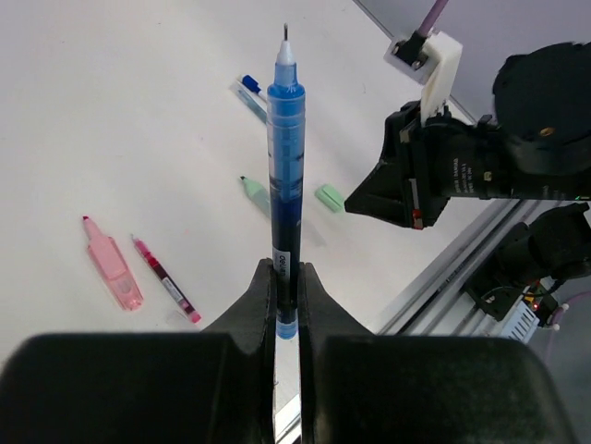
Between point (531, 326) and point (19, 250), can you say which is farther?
point (531, 326)

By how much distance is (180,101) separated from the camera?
0.506m

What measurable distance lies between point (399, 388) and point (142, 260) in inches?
15.84

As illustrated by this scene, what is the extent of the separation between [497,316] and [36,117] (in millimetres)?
655

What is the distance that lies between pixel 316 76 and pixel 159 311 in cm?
46.1

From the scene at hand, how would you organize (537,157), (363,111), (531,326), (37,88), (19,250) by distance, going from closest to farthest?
(537,157), (19,250), (37,88), (531,326), (363,111)

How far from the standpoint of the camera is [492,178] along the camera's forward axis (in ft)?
0.853

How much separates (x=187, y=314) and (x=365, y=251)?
245 millimetres

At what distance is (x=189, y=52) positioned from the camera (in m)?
0.553

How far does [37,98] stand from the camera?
0.439m

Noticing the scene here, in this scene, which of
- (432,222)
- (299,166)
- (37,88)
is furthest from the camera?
(37,88)

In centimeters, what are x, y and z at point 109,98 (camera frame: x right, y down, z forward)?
(-24.8, -16.8, 47.2)

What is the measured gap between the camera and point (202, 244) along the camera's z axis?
1.391 feet

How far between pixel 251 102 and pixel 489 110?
21.25 inches

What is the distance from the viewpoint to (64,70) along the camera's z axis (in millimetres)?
469

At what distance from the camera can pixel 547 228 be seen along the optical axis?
46.0 cm

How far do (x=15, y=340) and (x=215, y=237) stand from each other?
0.700 feet

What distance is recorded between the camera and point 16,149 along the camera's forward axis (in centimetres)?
40.4

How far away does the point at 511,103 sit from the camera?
196mm

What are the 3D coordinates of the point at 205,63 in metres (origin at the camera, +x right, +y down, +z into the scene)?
(-0.141, -0.250, 0.553)

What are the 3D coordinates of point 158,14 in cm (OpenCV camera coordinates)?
(-22.1, -33.6, 56.8)

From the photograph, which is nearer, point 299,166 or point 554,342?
point 299,166
